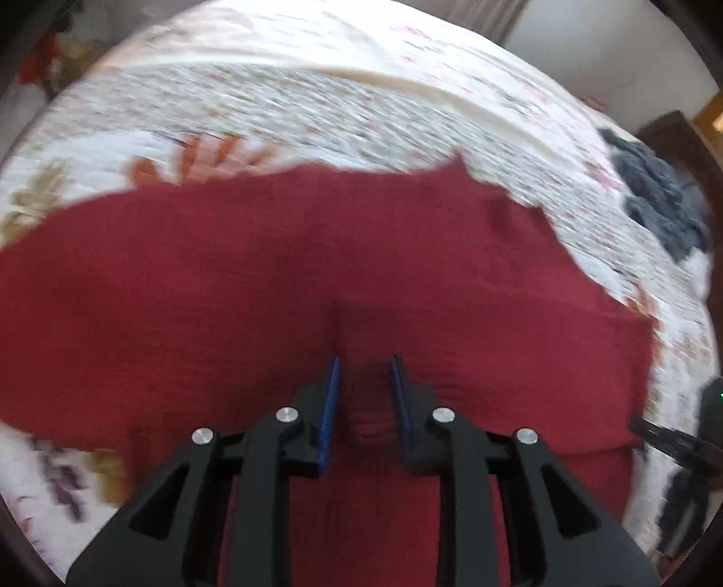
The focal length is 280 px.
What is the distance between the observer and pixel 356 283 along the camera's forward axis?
0.499 feet

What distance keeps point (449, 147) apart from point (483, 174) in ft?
0.146

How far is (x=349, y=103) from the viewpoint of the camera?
0.251 m

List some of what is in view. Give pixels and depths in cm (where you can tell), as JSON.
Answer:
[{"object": "dark red knitted garment", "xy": [280, 280], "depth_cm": 14.1}, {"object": "quilted bedspread", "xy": [280, 99], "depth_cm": 22.6}, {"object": "dark grey garment", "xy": [654, 198]}]

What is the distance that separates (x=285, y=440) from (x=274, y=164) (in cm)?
19.1

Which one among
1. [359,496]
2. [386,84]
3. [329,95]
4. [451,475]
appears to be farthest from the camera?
[386,84]

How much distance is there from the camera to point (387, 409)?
5.02 inches

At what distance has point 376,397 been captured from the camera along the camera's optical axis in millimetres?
129

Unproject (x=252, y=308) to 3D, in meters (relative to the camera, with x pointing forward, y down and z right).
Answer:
(0.130, 0.005, -0.055)

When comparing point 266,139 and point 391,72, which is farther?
point 391,72

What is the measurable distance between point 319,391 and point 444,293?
0.335 ft

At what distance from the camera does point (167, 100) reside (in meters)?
0.181

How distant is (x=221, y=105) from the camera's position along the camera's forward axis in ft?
0.652

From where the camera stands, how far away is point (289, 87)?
0.783 ft

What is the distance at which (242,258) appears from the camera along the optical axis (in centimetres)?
13.8

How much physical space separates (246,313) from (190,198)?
0.090 metres

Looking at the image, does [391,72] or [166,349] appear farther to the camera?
[391,72]

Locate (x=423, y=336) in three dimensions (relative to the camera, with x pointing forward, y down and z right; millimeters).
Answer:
(150, 21, 33)
